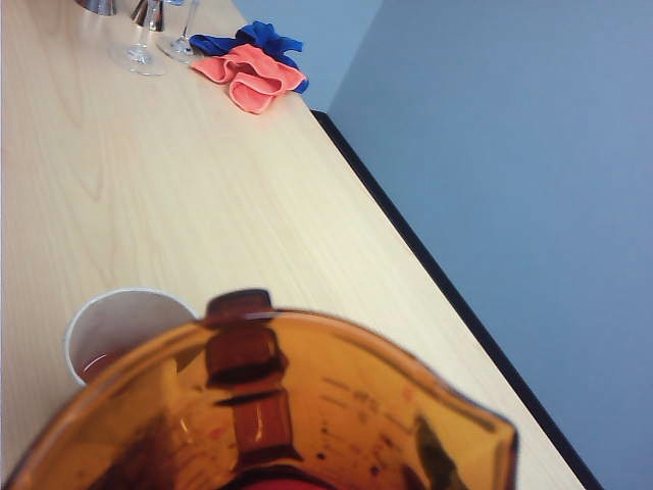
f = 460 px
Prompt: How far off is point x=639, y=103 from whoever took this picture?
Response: 53.5 in

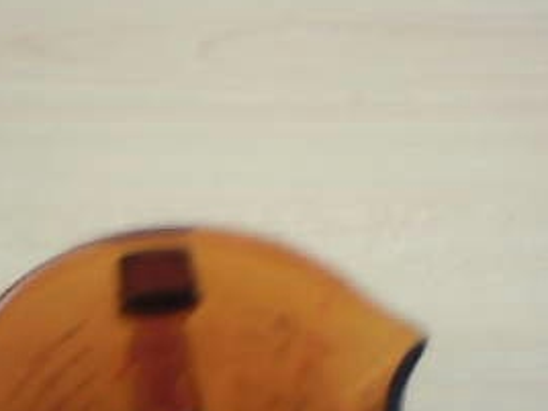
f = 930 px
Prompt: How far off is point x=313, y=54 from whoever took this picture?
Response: 12.2 in

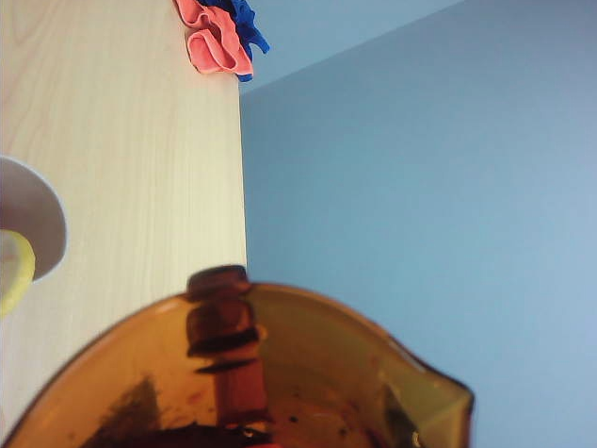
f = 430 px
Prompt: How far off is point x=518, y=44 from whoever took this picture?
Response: 73.1 in

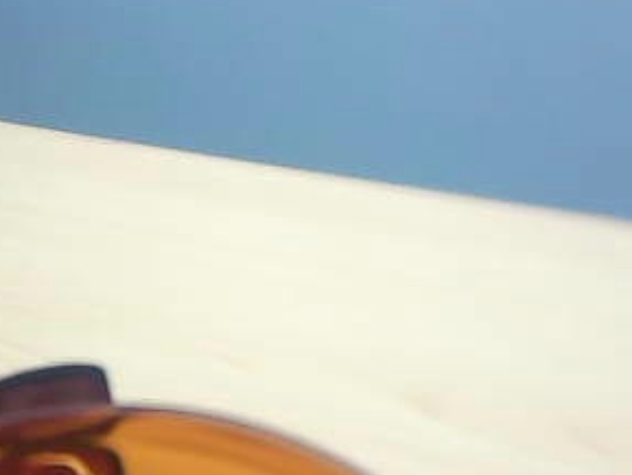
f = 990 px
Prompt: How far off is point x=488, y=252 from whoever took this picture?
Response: 22.5 in

